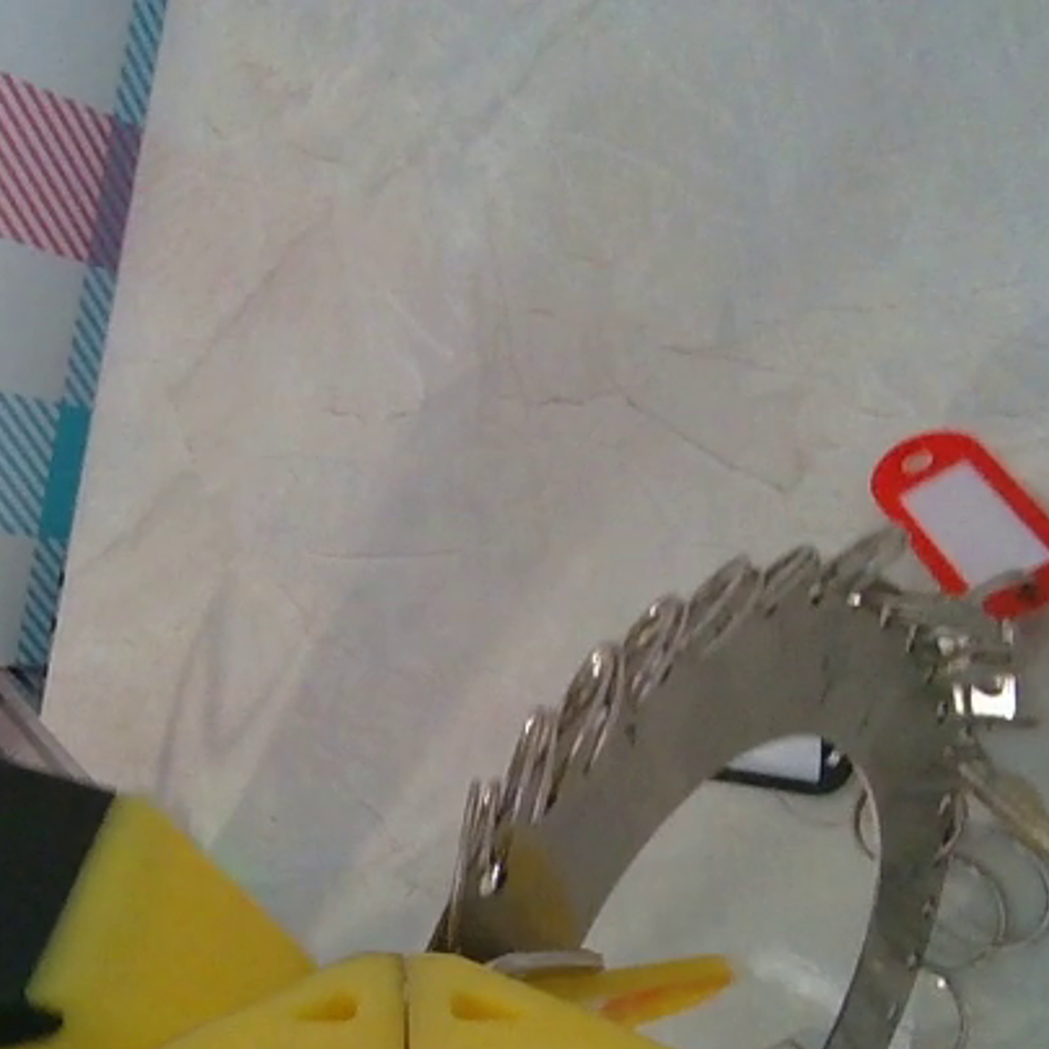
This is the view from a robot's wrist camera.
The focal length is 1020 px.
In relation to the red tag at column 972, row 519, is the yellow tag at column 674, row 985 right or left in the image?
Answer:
Left.
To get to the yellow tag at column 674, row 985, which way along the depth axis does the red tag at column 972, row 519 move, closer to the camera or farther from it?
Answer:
Closer.
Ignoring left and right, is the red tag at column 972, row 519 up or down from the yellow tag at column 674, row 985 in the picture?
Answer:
Up.
